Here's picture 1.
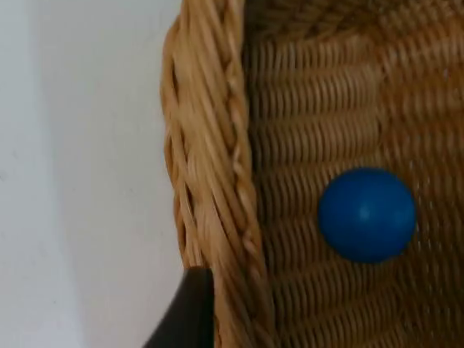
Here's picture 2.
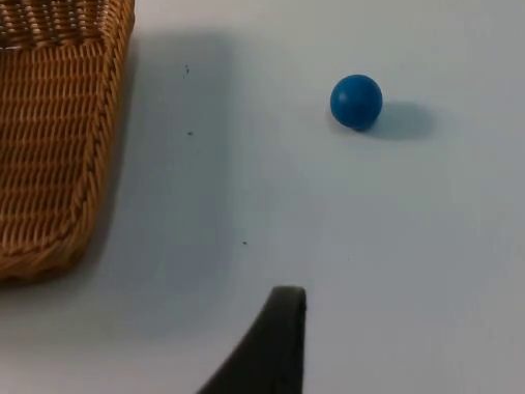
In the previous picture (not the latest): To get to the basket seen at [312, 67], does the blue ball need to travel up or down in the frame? up
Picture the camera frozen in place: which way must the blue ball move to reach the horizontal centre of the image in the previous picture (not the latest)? left
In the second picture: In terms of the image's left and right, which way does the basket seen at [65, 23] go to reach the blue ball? right
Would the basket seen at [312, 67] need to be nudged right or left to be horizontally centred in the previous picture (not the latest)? left
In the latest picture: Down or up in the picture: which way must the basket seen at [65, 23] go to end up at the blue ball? down
